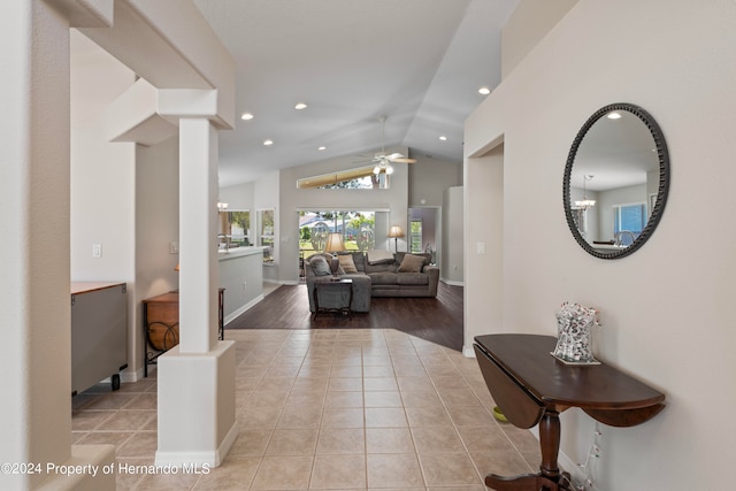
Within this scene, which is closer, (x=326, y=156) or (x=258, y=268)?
(x=258, y=268)

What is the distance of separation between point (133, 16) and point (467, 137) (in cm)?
332

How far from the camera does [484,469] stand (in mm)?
2146

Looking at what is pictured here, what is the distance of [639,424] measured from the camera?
1482 mm

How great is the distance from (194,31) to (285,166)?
7644mm

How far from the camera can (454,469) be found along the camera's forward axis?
215cm

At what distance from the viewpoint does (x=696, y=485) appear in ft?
4.11

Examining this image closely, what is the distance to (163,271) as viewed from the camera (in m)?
3.83

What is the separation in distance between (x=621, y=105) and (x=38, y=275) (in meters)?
2.07

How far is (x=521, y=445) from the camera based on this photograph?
241 cm

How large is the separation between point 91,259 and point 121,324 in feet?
2.09

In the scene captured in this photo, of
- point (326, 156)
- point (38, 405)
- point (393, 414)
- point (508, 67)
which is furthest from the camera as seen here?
point (326, 156)

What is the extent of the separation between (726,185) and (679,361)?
59 centimetres

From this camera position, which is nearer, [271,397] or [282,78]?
[271,397]

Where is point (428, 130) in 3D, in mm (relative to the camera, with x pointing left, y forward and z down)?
(-1209, 7895, -2303)

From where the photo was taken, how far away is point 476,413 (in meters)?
2.84

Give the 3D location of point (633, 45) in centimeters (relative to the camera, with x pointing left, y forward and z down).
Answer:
(-105, 156, -79)

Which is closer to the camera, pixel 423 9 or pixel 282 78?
pixel 423 9

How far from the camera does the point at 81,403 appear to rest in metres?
3.01

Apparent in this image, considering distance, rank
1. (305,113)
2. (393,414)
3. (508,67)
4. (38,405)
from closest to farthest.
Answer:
(38,405), (393,414), (508,67), (305,113)

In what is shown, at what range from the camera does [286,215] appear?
31.8 ft

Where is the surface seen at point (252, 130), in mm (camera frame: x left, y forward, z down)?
(1745, 5953, -1737)

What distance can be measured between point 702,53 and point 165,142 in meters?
3.97
